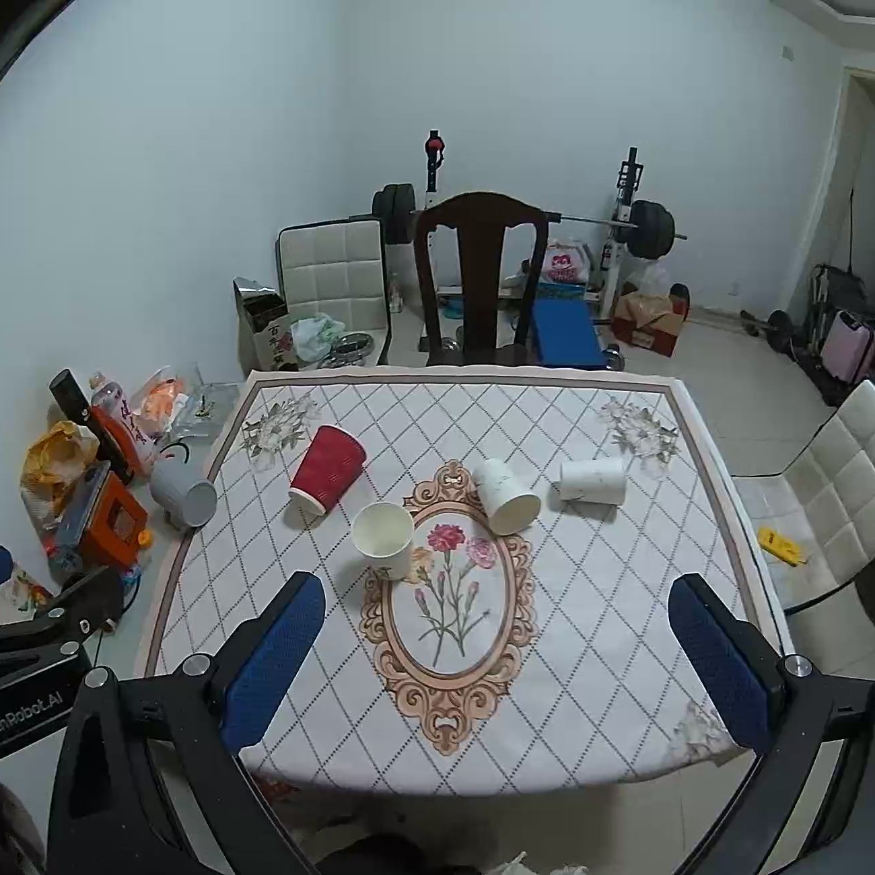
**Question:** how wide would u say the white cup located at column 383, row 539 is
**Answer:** 0.071 m

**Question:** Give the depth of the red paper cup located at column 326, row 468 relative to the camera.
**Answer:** 0.520 m

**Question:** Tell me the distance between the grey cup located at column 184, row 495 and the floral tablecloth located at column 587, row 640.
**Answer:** 0.562 m

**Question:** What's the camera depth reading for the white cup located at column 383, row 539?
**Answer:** 0.464 m

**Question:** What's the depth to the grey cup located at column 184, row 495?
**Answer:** 0.457 m

